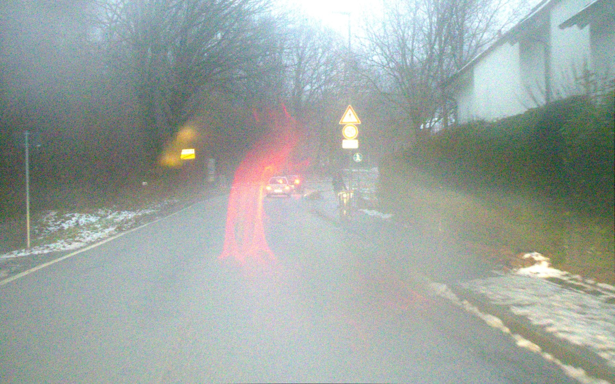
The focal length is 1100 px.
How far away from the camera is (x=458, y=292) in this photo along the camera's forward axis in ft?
45.8

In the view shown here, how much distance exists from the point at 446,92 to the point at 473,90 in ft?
30.5

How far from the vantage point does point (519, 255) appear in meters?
17.2

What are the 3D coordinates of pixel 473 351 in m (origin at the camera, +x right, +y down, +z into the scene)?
(1.48, 1.43, 9.66)

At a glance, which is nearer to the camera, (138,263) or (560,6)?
(138,263)

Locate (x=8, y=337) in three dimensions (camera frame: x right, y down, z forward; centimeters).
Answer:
(-284, 142, 1048)

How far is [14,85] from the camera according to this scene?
28.7 meters

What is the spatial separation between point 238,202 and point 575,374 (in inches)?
2361

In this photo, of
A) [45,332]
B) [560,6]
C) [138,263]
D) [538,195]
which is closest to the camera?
[45,332]

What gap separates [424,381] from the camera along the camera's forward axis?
819 cm

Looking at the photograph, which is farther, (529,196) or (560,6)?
(560,6)

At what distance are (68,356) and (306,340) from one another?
2.18 metres

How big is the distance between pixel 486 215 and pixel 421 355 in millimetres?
9911

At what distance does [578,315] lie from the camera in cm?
1067

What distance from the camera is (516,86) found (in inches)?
1435

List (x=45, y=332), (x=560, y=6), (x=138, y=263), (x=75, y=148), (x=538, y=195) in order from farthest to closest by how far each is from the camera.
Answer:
(x=75, y=148) > (x=560, y=6) > (x=138, y=263) > (x=538, y=195) > (x=45, y=332)

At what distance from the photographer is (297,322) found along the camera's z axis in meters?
11.4

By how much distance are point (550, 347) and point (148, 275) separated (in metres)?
8.88

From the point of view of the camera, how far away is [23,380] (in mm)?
8192

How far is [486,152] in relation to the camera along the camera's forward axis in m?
18.7

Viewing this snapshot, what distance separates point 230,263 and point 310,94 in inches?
965

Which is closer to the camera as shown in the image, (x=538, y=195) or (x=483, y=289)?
(x=483, y=289)

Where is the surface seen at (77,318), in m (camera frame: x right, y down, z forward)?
(-2.44, 1.39, 11.73)
